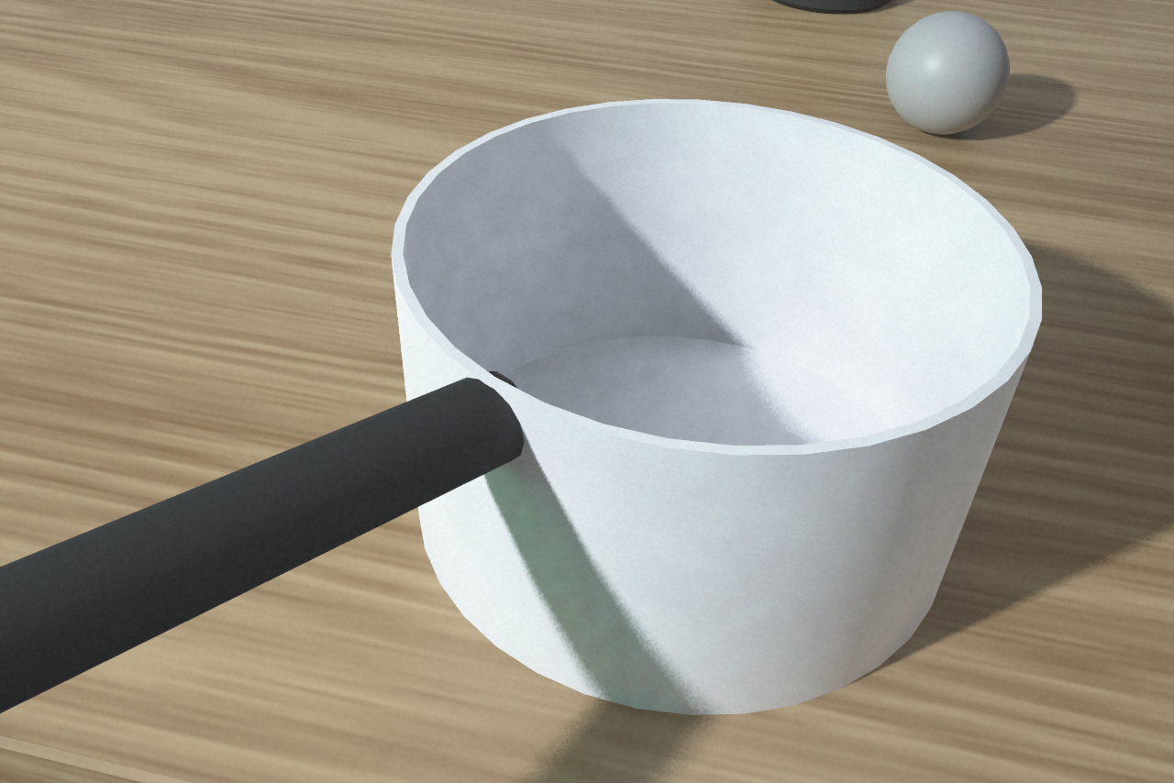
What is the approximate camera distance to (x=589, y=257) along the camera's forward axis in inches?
16.00

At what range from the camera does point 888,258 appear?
378 millimetres

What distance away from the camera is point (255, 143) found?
54.3 cm

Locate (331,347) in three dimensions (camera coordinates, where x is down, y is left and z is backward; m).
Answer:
(-0.016, 0.092, -0.428)

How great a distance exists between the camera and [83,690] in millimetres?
310

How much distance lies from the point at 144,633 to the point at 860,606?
0.17 meters

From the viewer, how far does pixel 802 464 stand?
253mm

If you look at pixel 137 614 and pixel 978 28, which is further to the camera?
pixel 978 28

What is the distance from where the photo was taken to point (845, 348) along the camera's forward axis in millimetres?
407

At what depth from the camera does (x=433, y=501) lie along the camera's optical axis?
321 millimetres

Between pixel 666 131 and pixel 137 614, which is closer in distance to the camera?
pixel 137 614

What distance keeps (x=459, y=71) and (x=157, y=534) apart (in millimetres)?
449

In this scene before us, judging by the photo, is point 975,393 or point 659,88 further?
point 659,88

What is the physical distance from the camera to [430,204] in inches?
13.23

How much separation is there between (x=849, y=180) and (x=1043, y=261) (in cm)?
15.9

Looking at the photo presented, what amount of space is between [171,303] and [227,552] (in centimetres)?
25.8

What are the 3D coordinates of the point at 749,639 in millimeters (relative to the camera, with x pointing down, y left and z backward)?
(61, -40, -292)
